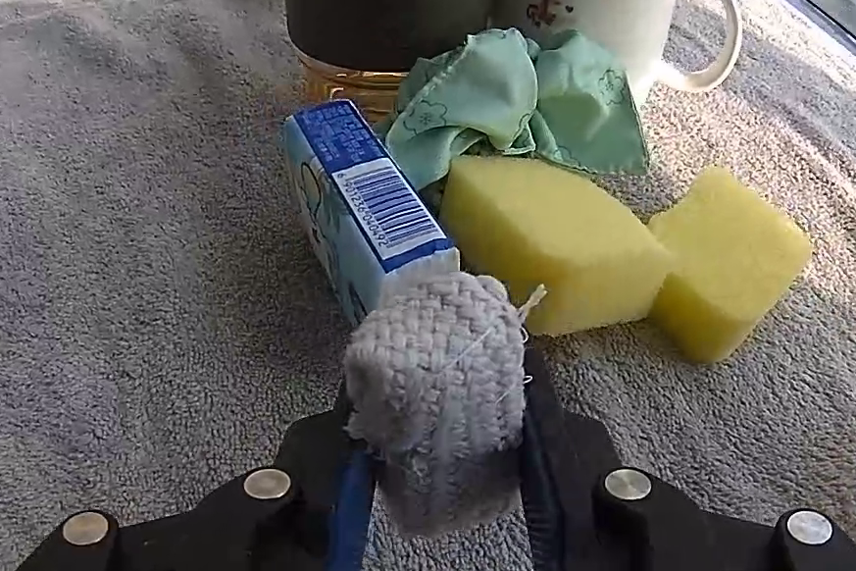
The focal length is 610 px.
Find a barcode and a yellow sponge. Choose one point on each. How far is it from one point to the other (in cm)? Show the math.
Barcode: pixel (379, 196), depth ≈ 16.1 cm
Yellow sponge: pixel (739, 249), depth ≈ 19.7 cm
Difference in the image plane ≈ 12.3 cm
Depth difference = 19.7 - 16.1 = 3.6 cm
Total distance = sqrt(difference in the image plane^2 + depth difference^2) = sqrt(12.3^2 + 3.6^2) = 12.8 cm
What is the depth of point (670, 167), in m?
0.267
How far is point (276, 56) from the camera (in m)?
0.311
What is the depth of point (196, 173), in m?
0.240
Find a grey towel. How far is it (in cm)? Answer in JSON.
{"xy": [80, 302], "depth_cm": 18.7}
